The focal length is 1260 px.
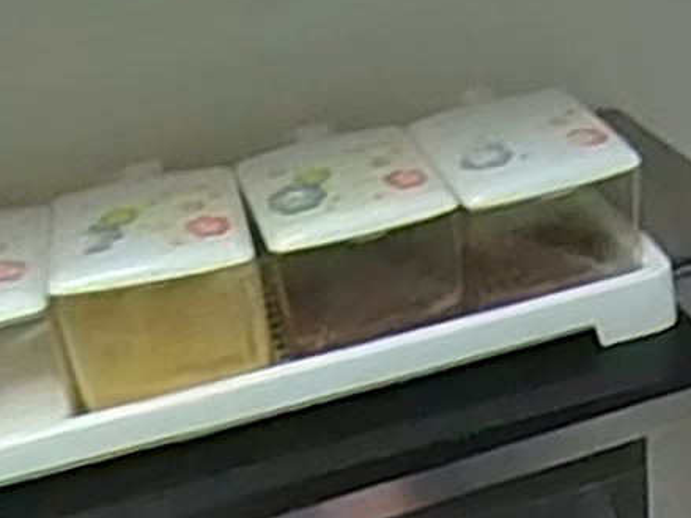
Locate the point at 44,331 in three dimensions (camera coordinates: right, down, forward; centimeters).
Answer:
(-10.3, 2.5, 44.2)

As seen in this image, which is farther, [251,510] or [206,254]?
[251,510]

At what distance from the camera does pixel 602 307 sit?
482 millimetres

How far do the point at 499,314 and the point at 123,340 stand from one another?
0.141 m

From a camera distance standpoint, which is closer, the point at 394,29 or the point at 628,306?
the point at 628,306

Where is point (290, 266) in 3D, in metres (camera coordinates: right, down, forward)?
(-0.020, 0.003, 0.457)

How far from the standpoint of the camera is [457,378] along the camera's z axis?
50.3cm

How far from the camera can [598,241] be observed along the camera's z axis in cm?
51.4

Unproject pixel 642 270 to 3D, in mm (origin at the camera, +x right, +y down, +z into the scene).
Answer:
(117, 4, 487)

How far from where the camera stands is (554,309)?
48.2cm

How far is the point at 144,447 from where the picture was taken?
47.1 cm

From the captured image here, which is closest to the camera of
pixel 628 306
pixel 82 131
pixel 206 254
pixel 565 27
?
pixel 206 254

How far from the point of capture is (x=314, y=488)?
52.1 centimetres

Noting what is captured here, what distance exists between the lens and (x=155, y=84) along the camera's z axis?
0.910 m

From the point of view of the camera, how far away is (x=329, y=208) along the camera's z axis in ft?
1.499

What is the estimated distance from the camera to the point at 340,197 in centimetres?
46.1

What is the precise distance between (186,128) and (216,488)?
466 mm

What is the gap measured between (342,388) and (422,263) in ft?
0.189

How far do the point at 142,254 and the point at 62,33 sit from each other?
0.496 metres

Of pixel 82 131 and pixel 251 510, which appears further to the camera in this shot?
pixel 82 131

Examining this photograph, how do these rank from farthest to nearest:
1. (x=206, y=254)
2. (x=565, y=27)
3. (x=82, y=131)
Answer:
(x=82, y=131), (x=565, y=27), (x=206, y=254)

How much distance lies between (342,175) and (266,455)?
0.379 feet

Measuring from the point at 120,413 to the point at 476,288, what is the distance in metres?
0.139
